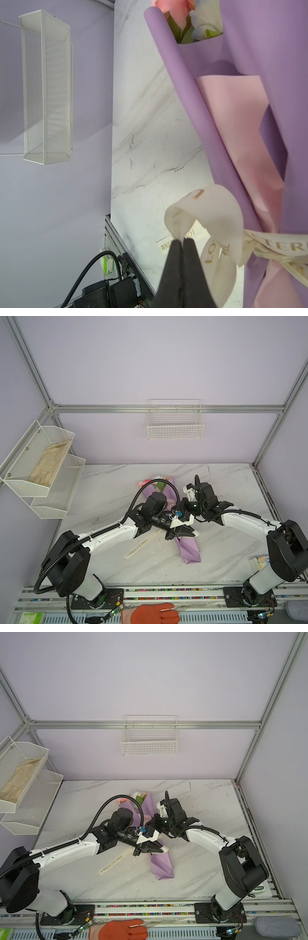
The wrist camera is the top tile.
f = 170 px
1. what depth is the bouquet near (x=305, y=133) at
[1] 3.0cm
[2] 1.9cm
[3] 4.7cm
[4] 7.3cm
4
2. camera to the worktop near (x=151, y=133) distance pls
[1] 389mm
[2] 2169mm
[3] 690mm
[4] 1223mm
1
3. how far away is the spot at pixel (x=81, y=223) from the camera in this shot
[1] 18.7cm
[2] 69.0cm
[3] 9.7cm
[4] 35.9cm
2
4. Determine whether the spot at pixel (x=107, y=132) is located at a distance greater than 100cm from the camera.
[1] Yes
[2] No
2
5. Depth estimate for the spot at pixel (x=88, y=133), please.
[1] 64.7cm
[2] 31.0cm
1
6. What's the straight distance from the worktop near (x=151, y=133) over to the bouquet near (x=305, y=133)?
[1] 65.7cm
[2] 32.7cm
2
